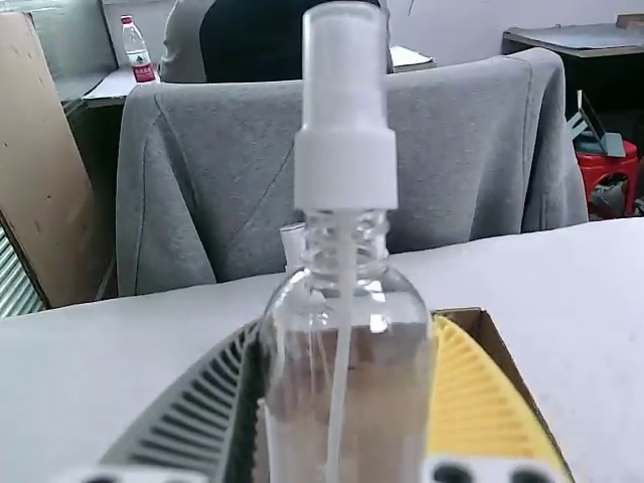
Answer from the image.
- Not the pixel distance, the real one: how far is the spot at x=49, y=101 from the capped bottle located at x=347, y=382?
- 141.7 centimetres
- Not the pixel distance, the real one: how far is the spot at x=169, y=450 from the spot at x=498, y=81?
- 51.4 centimetres
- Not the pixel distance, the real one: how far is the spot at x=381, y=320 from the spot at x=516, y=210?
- 52.6 centimetres
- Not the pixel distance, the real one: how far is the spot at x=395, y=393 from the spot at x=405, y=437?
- 1.1 centimetres
